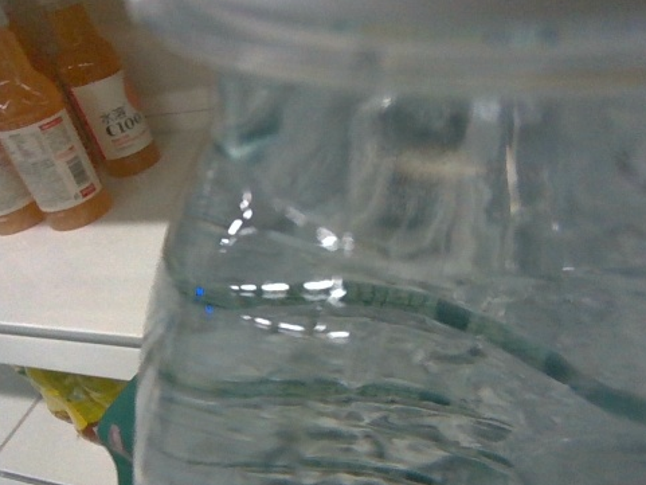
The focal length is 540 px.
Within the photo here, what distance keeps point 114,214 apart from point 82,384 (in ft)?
0.68

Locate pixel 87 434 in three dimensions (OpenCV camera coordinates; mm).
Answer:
(-292, 239, 645)

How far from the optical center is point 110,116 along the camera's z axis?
55.3 cm

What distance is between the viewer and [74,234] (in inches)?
20.15

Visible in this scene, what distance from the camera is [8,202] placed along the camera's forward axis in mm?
516

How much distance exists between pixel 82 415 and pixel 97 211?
0.27m

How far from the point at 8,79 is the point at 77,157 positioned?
8.3cm

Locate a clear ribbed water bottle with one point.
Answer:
(407, 379)

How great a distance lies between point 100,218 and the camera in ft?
1.73

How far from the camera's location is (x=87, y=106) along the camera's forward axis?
54.7 centimetres

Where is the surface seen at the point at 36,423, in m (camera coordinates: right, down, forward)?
(-0.402, 0.255, 0.729)

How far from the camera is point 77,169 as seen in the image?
0.50 metres

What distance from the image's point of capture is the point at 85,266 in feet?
1.52

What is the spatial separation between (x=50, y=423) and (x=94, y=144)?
0.41 meters

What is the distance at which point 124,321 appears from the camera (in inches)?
15.14
